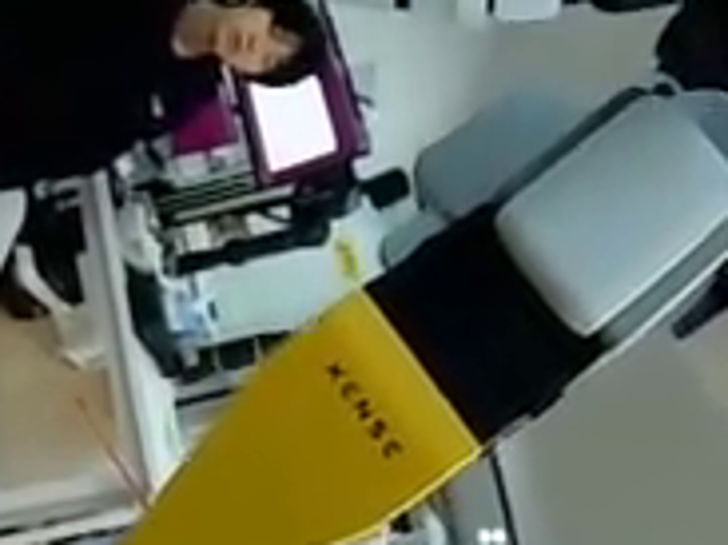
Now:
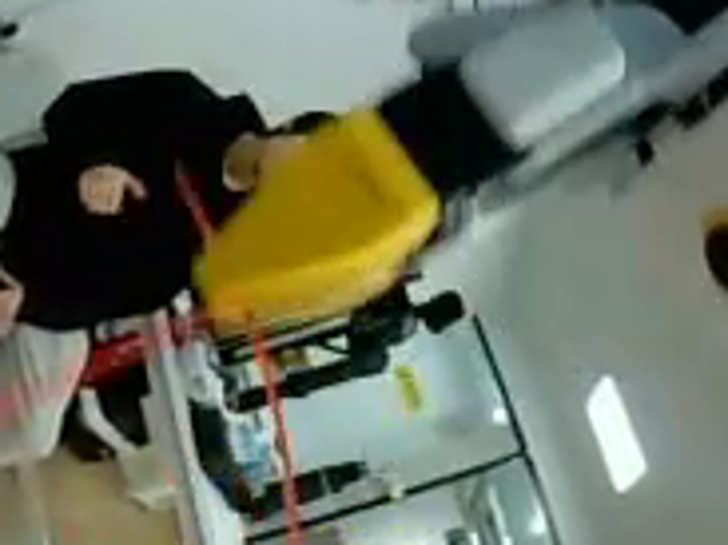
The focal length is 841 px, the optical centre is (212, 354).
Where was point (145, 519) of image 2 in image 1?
[77, 377]
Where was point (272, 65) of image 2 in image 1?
out of view
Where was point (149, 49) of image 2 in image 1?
out of view
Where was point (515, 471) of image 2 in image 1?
hidden
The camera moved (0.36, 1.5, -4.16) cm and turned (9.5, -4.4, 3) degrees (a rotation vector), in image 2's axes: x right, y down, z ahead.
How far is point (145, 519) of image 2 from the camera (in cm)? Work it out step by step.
Same point in image 1: (77, 377)
Lens distortion: small
Without the rotation = (77, 377) rotated by (-9.5, 4.4, -3) degrees = (146, 523)
Disparity in y = 523 − 519 = 4 px, too small to triangulate
Estimated depth ≈ 419.5 cm
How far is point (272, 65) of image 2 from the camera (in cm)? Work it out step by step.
Same point in image 1: out of view, so can't triangulate
Estimated depth ≈ 330.4 cm
